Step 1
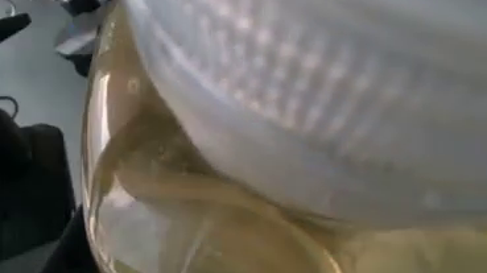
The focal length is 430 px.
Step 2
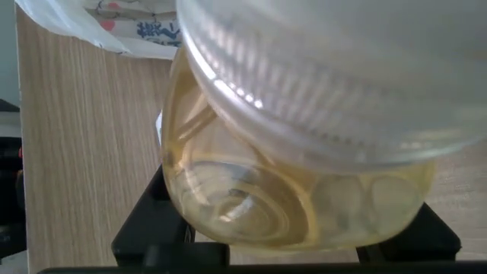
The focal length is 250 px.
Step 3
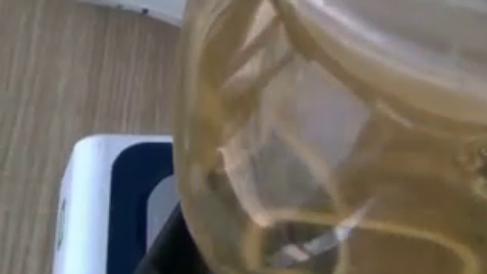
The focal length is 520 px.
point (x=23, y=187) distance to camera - 0.222 m
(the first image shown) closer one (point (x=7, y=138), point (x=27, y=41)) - point (x=7, y=138)
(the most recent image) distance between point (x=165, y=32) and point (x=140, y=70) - 0.025 m
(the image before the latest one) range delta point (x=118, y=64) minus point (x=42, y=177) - 0.067 m
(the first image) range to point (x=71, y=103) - 2.028 m
